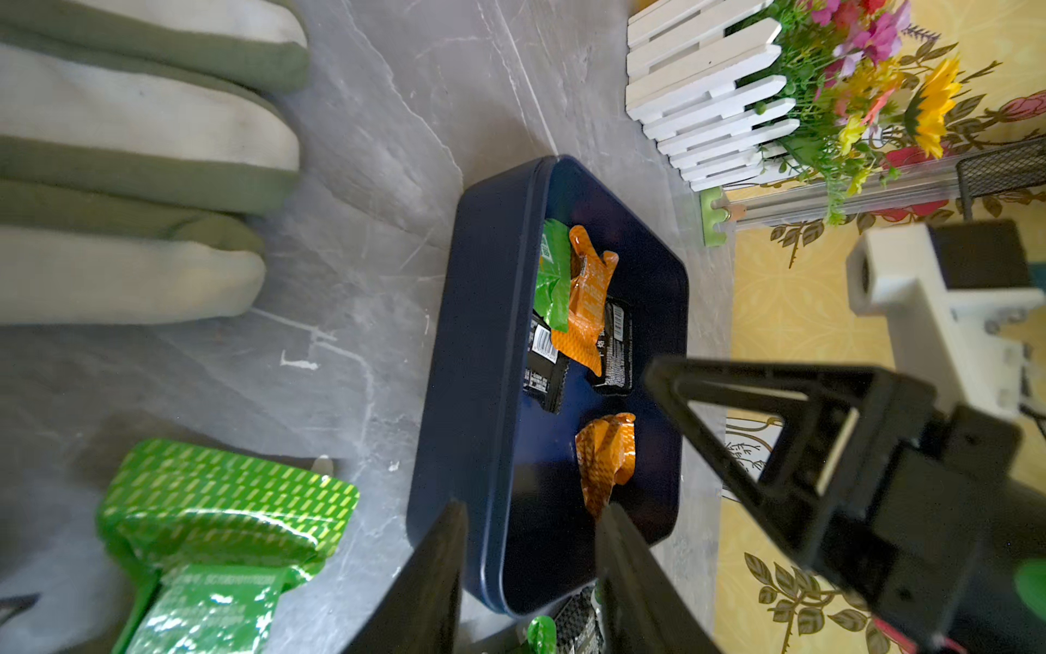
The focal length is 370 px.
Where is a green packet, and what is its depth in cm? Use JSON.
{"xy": [553, 264], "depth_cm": 22.1}
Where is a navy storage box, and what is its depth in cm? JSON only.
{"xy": [496, 448], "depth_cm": 14.3}
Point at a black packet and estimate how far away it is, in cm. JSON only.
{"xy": [612, 382], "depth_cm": 27.8}
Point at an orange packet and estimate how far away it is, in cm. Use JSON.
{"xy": [590, 284], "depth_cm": 25.6}
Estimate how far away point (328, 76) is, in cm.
14.8
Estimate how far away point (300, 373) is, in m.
0.138
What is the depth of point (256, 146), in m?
0.117
